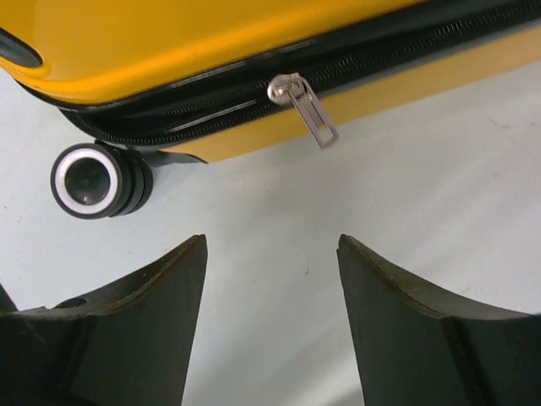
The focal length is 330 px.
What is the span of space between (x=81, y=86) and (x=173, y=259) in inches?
3.32

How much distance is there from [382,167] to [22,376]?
0.252 m

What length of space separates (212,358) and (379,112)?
0.237 meters

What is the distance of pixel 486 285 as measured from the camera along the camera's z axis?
24.5 centimetres

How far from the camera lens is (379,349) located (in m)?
0.095

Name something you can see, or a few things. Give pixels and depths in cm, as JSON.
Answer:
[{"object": "black woven zip tape", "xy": [406, 46], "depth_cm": 14.2}]

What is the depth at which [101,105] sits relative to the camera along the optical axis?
0.146 m

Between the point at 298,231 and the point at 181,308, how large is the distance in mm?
161

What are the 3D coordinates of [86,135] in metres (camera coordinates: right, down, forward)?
(-0.167, -0.058, 0.293)

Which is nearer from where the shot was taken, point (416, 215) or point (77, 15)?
point (77, 15)

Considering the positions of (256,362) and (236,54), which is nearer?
(236,54)

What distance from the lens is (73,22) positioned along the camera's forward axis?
0.115m

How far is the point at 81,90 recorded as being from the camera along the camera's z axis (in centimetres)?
13.7

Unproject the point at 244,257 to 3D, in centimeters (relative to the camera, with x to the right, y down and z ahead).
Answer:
(-2.4, 4.4, 26.7)

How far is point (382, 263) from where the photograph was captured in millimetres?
108

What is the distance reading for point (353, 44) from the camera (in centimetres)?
13.9

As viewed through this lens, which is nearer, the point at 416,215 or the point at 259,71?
the point at 259,71

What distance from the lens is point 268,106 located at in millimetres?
152
